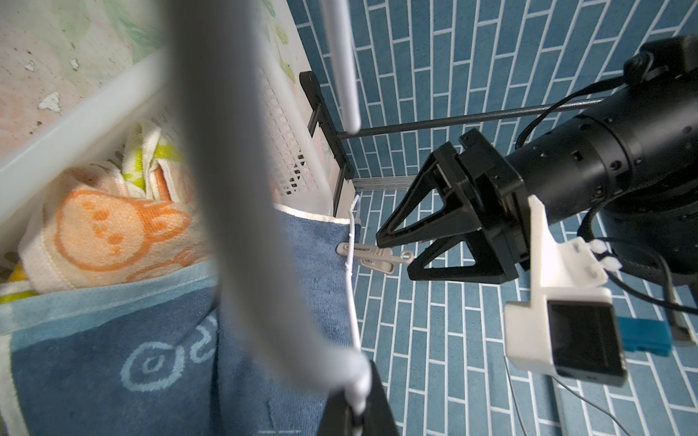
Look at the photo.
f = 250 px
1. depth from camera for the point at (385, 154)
77.5 cm or so.
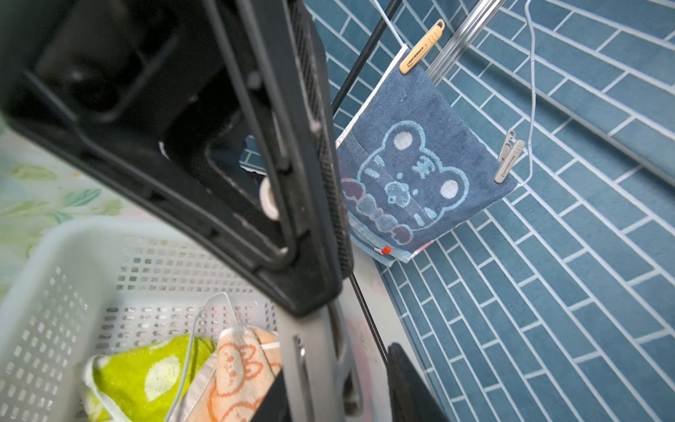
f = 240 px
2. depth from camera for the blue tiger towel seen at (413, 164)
36.0 cm or so.
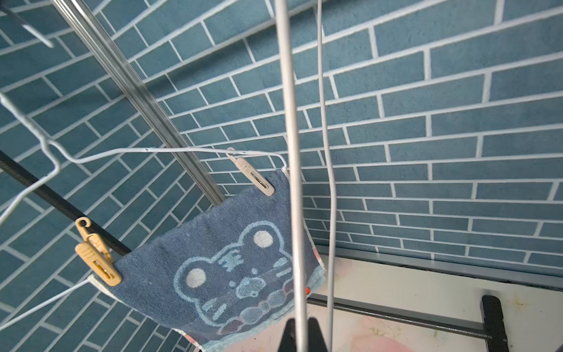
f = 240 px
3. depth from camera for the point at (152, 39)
46.7 cm or so.
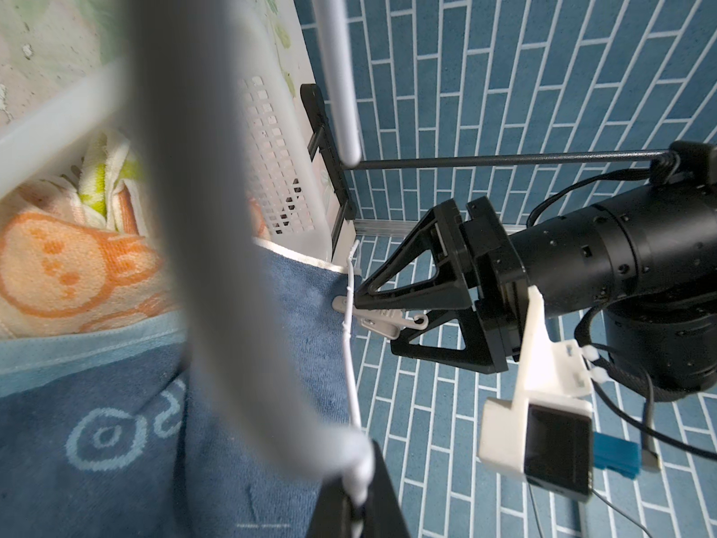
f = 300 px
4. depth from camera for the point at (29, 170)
11.1 cm or so.
